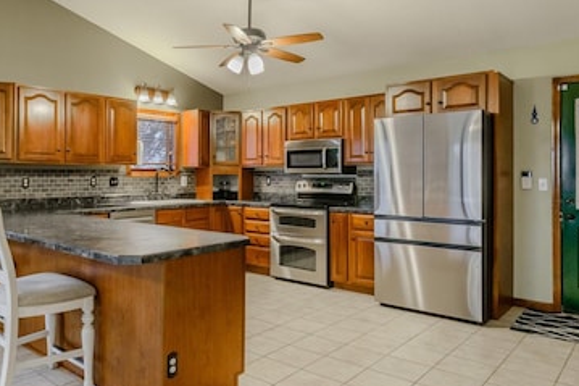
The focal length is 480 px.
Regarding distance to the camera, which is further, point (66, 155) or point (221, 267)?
point (66, 155)

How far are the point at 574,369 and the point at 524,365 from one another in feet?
0.92

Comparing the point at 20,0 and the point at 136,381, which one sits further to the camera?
the point at 20,0

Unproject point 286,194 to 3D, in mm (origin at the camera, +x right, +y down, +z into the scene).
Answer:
(-90, 19, 6338)

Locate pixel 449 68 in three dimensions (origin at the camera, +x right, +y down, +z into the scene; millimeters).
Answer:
(1541, -1253, 5205)

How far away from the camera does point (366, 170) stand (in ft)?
18.7

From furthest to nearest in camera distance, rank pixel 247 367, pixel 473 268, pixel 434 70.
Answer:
pixel 434 70 > pixel 473 268 > pixel 247 367

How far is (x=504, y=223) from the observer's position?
4.70 metres

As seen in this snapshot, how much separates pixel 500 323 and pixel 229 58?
3131 mm

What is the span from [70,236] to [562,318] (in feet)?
13.6

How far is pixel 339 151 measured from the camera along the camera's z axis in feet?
18.2

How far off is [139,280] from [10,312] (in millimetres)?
631

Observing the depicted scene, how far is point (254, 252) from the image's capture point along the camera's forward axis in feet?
19.6

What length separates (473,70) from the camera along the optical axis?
16.6ft

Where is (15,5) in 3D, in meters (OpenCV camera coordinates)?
(-2.71, -1.86, 4.31)

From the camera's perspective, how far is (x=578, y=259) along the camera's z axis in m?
4.72

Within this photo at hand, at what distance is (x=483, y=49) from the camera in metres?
4.95

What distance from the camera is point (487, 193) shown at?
14.4 ft

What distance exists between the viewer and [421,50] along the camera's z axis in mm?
5100

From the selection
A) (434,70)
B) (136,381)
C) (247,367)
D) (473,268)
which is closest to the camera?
(136,381)

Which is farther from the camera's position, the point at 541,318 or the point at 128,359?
the point at 541,318

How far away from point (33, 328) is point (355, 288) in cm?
322

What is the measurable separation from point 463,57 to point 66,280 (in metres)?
4.32
